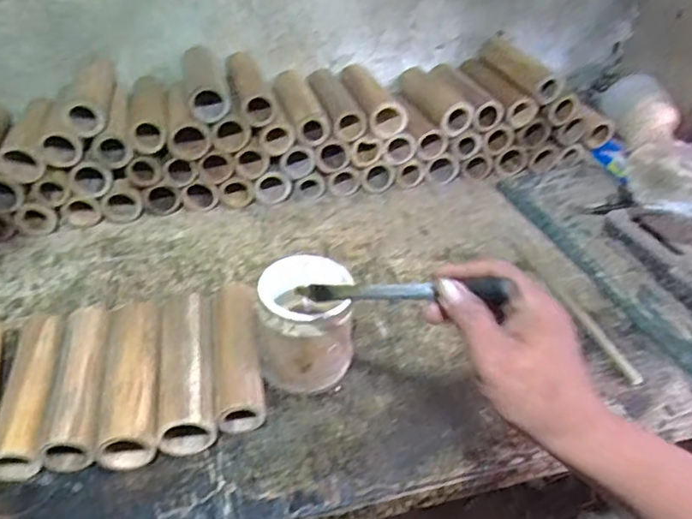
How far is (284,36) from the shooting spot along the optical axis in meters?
0.931

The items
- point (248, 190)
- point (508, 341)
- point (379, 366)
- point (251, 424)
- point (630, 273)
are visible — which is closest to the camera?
point (508, 341)

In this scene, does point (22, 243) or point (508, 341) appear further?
point (22, 243)

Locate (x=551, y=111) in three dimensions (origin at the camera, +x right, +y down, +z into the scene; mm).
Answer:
(333, -240, 950)

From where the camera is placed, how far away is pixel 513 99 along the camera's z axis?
95.8 centimetres

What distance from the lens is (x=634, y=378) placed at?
648mm

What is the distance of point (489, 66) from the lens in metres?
0.999

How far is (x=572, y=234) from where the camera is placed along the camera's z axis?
0.870m

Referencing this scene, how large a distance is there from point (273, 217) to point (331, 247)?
0.109 metres

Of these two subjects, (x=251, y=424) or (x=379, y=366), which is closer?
(x=251, y=424)

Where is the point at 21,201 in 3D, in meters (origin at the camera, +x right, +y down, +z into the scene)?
(-0.457, -0.081, 0.790)

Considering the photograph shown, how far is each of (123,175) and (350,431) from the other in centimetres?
49.3

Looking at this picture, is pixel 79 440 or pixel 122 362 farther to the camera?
pixel 122 362

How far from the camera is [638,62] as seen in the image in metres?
1.083

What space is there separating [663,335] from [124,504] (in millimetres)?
623

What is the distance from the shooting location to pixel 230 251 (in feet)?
2.678

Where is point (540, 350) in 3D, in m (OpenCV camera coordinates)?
(0.118, 0.055, 0.354)

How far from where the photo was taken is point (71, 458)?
545mm

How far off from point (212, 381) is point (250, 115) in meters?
0.403

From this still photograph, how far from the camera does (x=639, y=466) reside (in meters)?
0.344

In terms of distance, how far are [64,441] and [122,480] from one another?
2.64 inches

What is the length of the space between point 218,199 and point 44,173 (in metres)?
0.247

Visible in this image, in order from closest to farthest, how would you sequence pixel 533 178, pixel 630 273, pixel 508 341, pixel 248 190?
pixel 508 341
pixel 630 273
pixel 248 190
pixel 533 178
